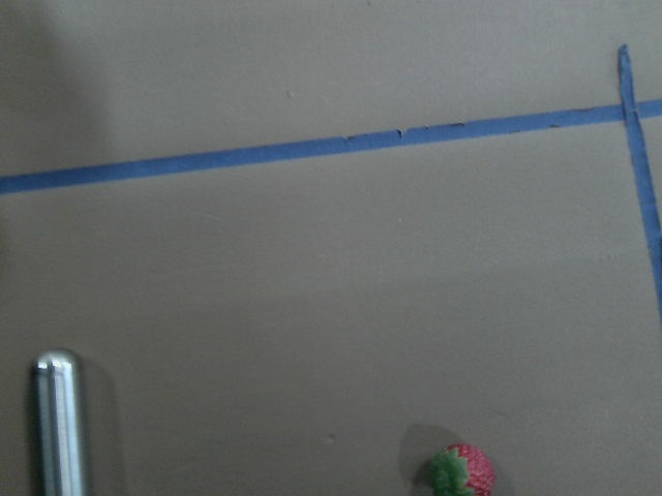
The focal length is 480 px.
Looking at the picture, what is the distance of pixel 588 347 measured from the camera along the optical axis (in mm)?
267

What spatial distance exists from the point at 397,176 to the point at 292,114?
6.9 centimetres

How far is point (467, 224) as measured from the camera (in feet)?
0.885

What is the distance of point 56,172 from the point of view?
26.6 centimetres

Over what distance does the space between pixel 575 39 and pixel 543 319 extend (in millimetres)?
164

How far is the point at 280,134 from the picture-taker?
0.889ft

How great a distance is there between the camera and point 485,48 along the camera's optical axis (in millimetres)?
278

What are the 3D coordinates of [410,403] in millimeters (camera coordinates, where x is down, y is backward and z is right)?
(83, -261, 43)

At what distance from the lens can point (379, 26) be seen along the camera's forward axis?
0.277 meters

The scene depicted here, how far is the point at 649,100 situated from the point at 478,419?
208 millimetres

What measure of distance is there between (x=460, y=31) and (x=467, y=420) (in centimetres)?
22.0

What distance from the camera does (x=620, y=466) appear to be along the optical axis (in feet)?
0.858

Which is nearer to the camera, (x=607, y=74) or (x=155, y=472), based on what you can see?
(x=155, y=472)

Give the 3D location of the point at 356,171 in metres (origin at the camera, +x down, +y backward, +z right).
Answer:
(-0.045, -0.271, 0.014)

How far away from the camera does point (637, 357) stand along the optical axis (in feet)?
0.876

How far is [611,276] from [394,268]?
12.3 cm

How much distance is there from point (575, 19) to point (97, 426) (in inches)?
13.91

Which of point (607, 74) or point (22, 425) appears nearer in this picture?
point (22, 425)

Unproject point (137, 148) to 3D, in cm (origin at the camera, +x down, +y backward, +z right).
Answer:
(-5.7, -26.8, -10.8)

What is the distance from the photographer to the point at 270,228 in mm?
267
